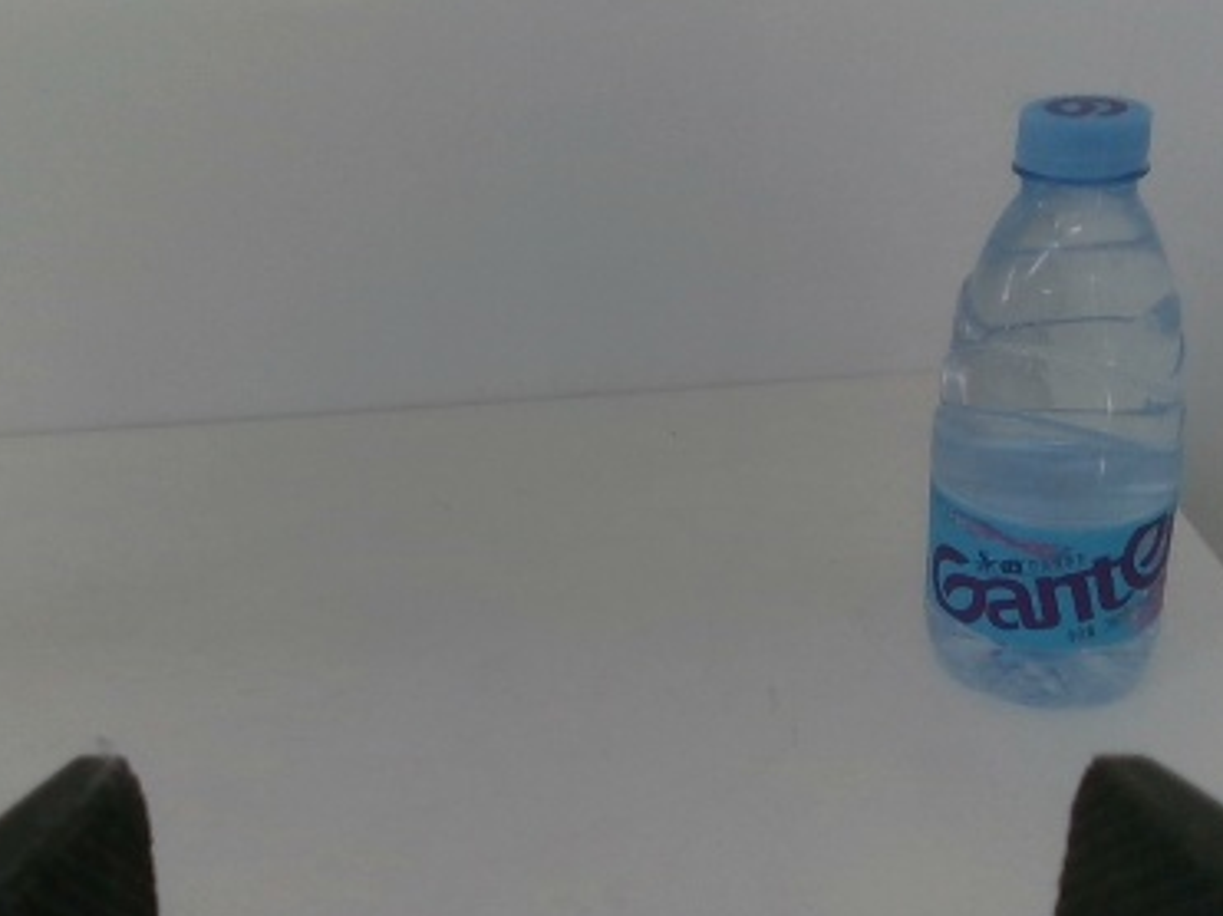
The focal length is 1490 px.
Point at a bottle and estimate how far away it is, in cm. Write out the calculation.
Location: (1059, 423)
Opposite edges: (1046, 704), (1072, 98)
Size in pixels = √((1072 − 1046)² + (704 − 98)²) = 607 px
Real size ≈ 15.9 cm
Depth = focal length × real size ÷ size in pixels = 1490 × 15.9 ÷ 607 = 39.0 cm
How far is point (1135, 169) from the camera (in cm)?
36.8
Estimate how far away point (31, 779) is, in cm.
41.8
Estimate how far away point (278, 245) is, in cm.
59.2
